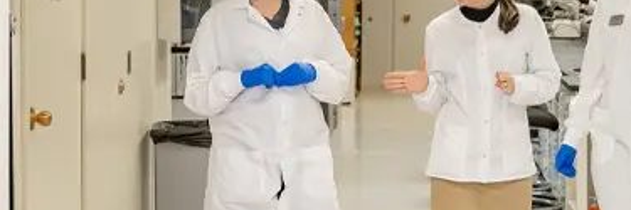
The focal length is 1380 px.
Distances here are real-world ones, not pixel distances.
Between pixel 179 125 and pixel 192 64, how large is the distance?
216cm

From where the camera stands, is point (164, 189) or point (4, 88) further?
point (164, 189)

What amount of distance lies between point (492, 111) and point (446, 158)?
0.21m

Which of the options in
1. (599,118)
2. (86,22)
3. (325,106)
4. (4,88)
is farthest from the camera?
(325,106)

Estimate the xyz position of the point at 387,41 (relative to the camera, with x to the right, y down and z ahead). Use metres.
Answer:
(0.98, -0.87, 18.66)

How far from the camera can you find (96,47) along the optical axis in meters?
5.27

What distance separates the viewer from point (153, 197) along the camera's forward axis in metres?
6.22

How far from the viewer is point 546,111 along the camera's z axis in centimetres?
758

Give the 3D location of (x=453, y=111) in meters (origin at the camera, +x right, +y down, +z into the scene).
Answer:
(0.44, 0.02, 4.37)

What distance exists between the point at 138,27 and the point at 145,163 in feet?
2.04

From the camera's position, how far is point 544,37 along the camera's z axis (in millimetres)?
4436

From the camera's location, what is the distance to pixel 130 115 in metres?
5.88

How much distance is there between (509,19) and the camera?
4.35m

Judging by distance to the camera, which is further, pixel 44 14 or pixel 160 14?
pixel 160 14

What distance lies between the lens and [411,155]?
37.0 feet

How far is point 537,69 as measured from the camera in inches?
173

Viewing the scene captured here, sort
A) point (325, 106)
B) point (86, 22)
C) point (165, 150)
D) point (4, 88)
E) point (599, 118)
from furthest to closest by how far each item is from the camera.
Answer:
point (325, 106)
point (165, 150)
point (86, 22)
point (599, 118)
point (4, 88)

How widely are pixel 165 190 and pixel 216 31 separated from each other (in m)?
2.09

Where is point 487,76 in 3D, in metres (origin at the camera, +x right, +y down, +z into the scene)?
(0.54, -0.09, 4.33)

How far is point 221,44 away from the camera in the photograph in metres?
4.13

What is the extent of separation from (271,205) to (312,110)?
31 cm

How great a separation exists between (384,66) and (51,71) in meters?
14.3

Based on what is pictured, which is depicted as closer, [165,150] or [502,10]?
[502,10]
